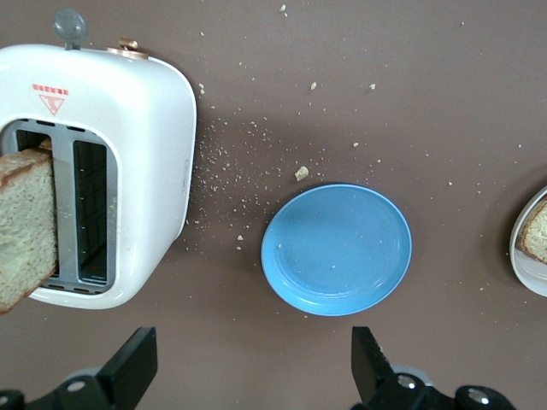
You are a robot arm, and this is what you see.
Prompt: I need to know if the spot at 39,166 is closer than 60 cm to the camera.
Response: yes

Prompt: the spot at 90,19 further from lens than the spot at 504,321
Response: no

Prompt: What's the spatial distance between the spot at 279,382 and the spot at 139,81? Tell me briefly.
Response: Approximately 50.8 cm.

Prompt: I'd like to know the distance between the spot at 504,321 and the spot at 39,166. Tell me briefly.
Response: Just about 62.6 cm.

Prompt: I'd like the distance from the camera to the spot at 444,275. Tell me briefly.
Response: Roughly 47.6 cm.

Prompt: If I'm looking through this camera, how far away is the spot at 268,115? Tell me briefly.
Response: About 39.3 cm from the camera.

